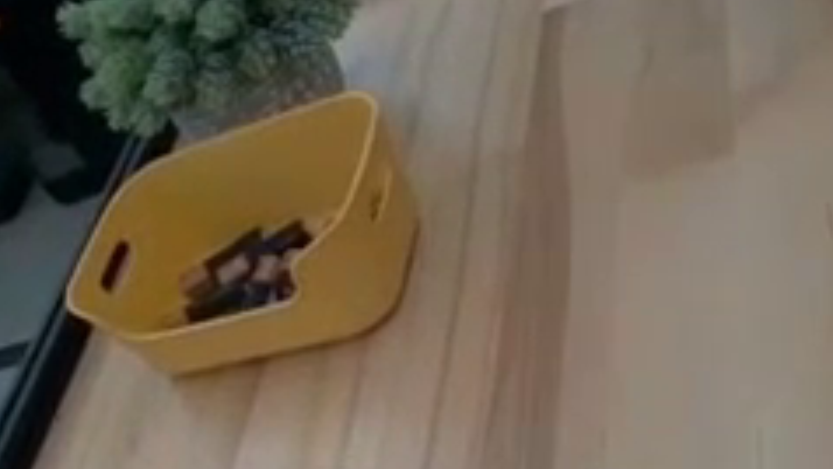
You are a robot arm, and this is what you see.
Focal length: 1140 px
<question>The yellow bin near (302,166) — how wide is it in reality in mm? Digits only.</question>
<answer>165</answer>
